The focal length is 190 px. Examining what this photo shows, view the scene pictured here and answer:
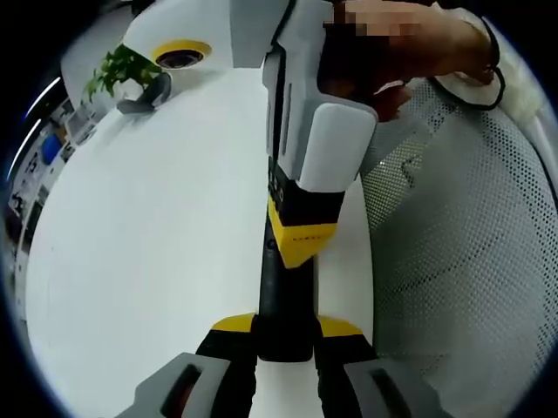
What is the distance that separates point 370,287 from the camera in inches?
5.06

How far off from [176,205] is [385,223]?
0.22 meters

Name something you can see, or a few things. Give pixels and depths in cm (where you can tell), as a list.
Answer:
- grey stand (145, 97)
- white table (147, 226): 15.9 cm
- slim black remote (283, 300): 10.8 cm
- white mesh chair (462, 252)
- potted plant (122, 67)

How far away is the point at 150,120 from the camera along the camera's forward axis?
0.28 metres

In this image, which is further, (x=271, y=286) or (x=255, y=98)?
(x=255, y=98)

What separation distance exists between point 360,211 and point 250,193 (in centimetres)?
10.5

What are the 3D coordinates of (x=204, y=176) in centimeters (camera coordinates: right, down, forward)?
(-9.4, -5.2, 18.8)

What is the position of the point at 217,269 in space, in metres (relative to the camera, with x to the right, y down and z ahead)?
(-0.058, 0.038, 0.140)

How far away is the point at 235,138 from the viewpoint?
0.715ft

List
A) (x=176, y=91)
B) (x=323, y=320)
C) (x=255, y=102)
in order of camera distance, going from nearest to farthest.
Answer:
(x=323, y=320) < (x=255, y=102) < (x=176, y=91)

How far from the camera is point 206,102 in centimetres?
29.1

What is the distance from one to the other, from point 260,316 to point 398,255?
13.1 cm

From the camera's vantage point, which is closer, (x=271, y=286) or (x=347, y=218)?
(x=271, y=286)

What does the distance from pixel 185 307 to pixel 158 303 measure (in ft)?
0.10

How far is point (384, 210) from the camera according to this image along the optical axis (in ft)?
0.56

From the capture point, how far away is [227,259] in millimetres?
144

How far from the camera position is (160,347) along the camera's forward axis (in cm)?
10.4

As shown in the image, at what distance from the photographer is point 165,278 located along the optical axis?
0.442ft
